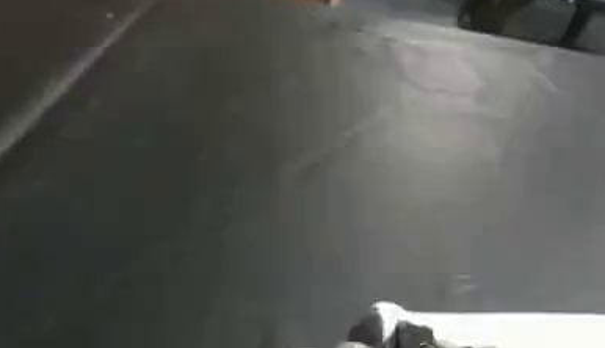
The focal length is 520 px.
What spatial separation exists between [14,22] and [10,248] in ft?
0.826

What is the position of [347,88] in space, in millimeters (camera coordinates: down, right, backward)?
(-66, 36, -410)

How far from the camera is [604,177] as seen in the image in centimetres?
34.4

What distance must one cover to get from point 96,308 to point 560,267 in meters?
0.237

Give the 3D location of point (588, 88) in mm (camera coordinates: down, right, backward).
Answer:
(-79, 263, -453)

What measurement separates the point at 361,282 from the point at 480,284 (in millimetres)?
64

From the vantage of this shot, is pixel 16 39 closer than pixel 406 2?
Yes

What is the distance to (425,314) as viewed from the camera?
241mm

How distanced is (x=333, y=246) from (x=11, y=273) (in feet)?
0.491

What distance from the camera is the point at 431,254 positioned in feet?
0.896

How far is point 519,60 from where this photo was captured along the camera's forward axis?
486mm

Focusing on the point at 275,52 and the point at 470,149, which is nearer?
the point at 470,149

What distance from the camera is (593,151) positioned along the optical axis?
1.210 ft

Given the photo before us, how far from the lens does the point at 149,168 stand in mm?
314

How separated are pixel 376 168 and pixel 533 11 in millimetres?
1374

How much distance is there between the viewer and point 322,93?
400 millimetres

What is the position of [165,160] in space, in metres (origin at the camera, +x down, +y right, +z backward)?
(-0.007, -0.080, -0.321)

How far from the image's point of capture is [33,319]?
0.230m

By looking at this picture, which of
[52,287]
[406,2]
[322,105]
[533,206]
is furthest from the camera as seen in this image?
[406,2]

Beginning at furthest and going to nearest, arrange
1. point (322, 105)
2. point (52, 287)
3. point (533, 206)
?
point (322, 105)
point (533, 206)
point (52, 287)

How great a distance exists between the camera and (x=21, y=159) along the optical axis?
0.312 meters

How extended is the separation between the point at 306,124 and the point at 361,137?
0.128ft

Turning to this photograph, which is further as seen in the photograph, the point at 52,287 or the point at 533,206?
the point at 533,206
